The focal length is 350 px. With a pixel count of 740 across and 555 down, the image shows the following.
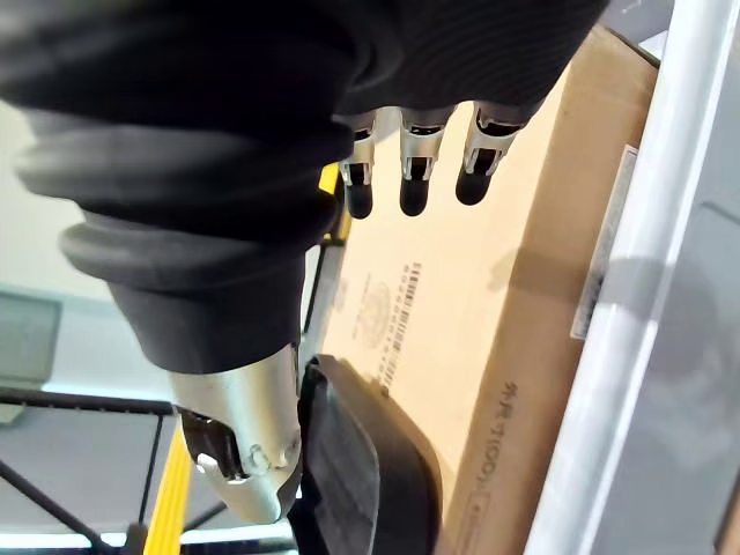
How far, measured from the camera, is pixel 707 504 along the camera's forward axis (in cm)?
22.7

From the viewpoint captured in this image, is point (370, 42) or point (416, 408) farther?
point (416, 408)

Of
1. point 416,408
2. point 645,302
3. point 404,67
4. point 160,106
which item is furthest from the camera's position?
point 416,408

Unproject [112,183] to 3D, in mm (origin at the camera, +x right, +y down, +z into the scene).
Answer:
(-32, -14, 45)

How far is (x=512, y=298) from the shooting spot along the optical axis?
21.9 centimetres

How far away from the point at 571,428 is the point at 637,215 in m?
0.13

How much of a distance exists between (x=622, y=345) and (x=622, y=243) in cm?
6.1

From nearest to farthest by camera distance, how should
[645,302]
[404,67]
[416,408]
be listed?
[404,67]
[645,302]
[416,408]

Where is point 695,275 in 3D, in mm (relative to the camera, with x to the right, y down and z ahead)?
(196, -8, 204)

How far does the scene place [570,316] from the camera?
221 mm

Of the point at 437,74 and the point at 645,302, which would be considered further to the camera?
the point at 645,302

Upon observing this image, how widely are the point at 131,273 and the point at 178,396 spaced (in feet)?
0.09

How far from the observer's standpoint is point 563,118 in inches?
8.40

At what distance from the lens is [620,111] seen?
0.21m

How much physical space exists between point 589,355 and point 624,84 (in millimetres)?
166

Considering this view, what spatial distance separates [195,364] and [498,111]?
10.4 cm

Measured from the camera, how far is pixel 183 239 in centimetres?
5.1

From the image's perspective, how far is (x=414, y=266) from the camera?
0.32 meters

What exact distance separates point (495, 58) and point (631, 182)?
0.672ft

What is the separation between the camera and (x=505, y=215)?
230mm

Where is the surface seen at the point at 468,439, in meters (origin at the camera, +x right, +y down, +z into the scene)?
(0.068, 0.097, 0.224)

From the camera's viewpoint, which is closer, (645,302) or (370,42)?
(370,42)

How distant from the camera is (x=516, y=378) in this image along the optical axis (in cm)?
22.3
